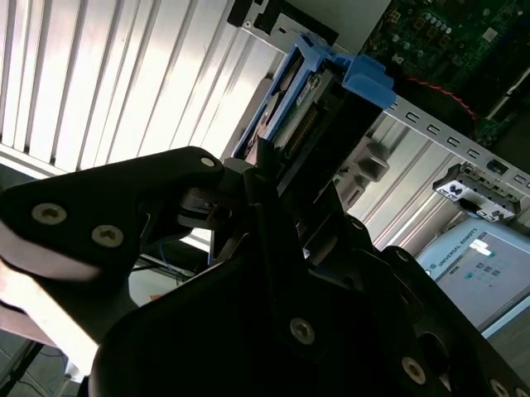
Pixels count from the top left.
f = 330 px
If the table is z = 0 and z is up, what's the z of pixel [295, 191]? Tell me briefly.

Its height is 32.0cm.

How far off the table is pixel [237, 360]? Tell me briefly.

It's 40.1cm up.

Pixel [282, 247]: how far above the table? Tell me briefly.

It's 37.0cm up.

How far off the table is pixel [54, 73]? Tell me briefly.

It's 0.0cm up.

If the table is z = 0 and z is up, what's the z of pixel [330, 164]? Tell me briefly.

It's 31.7cm up.

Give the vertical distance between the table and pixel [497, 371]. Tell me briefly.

Its height is 38.5cm.

